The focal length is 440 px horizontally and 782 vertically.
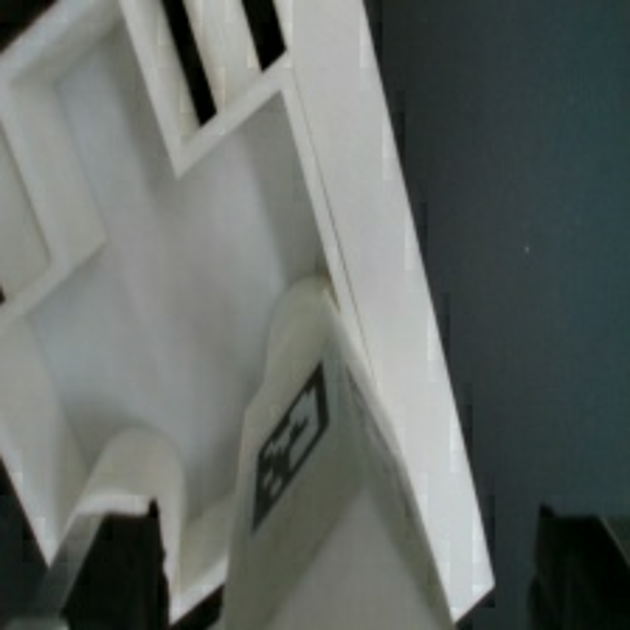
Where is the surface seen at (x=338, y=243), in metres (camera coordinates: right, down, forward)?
(0.005, -0.010, 0.124)

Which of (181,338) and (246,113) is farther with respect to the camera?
(181,338)

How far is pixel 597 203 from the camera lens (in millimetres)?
159

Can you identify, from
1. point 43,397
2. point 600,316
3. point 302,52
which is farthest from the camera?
point 600,316

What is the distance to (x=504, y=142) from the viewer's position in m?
0.15

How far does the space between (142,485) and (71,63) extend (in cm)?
7.5

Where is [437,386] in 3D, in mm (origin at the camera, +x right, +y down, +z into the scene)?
(35, 13, 133)

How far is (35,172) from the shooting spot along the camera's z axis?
0.12 m

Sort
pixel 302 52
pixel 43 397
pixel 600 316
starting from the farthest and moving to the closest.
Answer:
pixel 600 316, pixel 43 397, pixel 302 52

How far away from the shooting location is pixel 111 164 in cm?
14.2

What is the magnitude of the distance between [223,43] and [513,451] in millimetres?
133

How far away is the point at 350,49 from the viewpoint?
0.12 metres

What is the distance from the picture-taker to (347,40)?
115 mm

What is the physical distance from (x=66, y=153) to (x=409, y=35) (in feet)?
0.36

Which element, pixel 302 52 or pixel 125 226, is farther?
pixel 125 226

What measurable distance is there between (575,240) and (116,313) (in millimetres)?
161

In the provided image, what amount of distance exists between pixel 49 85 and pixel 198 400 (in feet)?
0.23

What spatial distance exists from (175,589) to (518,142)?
0.14m

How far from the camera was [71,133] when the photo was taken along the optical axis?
0.14m

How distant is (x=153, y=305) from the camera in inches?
5.87

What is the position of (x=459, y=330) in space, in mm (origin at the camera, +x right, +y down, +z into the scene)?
(51, 4, 162)

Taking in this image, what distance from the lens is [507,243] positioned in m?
0.16
